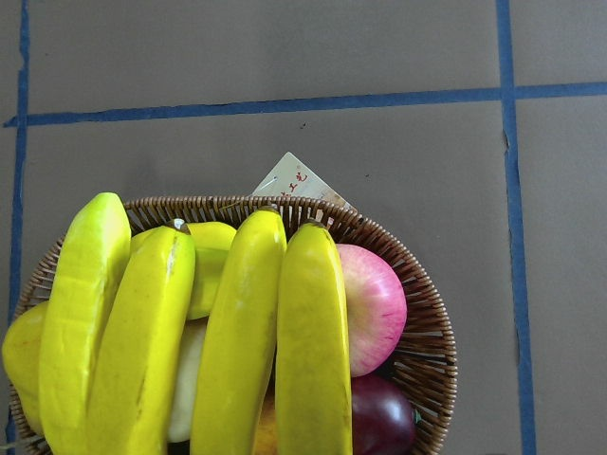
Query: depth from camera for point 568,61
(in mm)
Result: About 336 mm from the camera.
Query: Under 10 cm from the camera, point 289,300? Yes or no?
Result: No
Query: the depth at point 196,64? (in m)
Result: Somewhere near 0.364 m.
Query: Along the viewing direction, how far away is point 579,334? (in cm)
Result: 32.1 cm from the camera.
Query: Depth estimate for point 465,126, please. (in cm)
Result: Around 34.0 cm.
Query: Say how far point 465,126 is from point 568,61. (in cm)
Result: They're about 9.3 cm apart.
